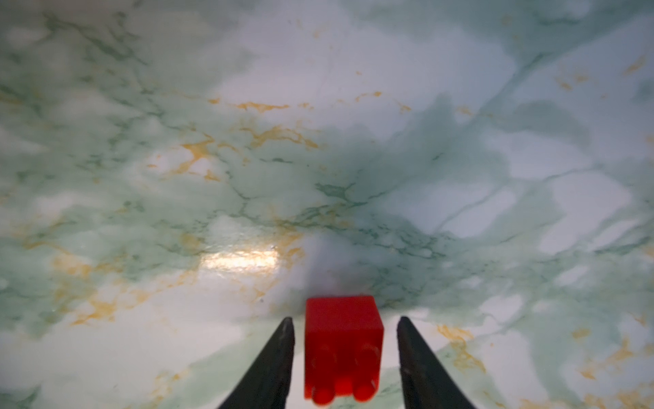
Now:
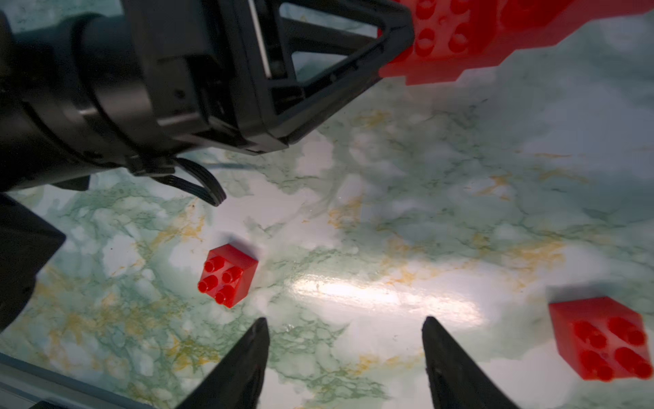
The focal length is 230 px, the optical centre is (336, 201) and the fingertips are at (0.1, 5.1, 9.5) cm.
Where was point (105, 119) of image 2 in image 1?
out of view
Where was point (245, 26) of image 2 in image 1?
out of view
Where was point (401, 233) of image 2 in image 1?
[70, 248]
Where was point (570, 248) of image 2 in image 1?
[308, 239]
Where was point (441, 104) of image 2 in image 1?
[60, 9]
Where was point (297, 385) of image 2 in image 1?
out of view
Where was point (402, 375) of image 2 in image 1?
out of view
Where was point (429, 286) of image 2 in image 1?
[140, 316]
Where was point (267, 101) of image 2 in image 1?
out of view
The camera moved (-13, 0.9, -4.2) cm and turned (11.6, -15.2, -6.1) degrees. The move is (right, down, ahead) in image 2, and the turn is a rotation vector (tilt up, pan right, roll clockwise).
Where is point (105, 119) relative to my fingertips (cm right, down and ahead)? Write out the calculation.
Match in image 1: out of view, so can't triangulate
Depth ≈ 8.9 cm
Right of the camera ≈ -9.1 cm
Down from the camera ≈ -3.0 cm
From the fingertips = (right, down, depth) - fingertips = (-9.1, -3.0, 8.9) - (0.1, 5.1, 9.5) = (-9.2, -8.1, -0.6) cm
Between the fingers? no
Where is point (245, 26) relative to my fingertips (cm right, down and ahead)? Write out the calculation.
Match in image 1: out of view, so can't triangulate
Depth ≈ 8.5 cm
Right of the camera ≈ -3.4 cm
Down from the camera ≈ -6.0 cm
From the fingertips = (right, down, depth) - fingertips = (-3.4, -6.0, 8.5) - (0.1, 5.1, 9.5) = (-3.5, -11.1, -1.0) cm
Between the fingers? no
